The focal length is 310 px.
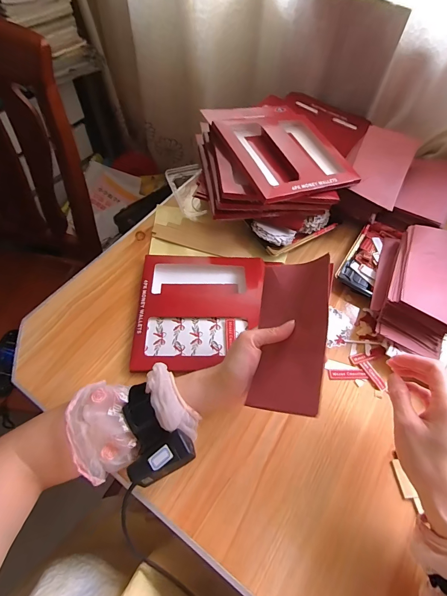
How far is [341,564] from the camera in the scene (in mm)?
336

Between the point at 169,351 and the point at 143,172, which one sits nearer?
the point at 169,351

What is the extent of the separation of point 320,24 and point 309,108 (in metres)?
0.151

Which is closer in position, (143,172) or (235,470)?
(235,470)

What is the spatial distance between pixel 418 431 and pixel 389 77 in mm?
680

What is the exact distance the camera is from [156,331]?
0.450 meters

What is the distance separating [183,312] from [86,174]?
99.8 cm

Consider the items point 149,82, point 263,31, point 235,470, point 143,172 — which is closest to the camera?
point 235,470

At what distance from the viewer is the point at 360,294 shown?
20.35 inches

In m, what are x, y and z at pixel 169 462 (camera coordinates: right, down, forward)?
(-0.057, 0.174, 0.326)

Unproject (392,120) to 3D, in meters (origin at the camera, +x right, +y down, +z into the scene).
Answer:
(0.368, -0.386, 0.673)

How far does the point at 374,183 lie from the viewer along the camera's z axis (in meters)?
0.535

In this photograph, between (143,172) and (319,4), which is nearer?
(319,4)

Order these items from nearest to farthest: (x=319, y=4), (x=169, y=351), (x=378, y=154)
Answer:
(x=169, y=351)
(x=378, y=154)
(x=319, y=4)

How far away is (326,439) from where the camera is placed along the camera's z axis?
0.401m

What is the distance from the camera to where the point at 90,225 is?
800 mm

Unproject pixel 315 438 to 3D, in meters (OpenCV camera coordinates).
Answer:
(0.119, 0.182, 0.400)

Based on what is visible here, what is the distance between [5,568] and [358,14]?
130.0 cm

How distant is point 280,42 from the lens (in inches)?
27.82

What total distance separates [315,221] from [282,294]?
9.42 inches

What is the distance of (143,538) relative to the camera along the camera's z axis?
46.2cm

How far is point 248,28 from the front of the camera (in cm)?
72.3

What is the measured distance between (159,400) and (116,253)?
11.49 inches
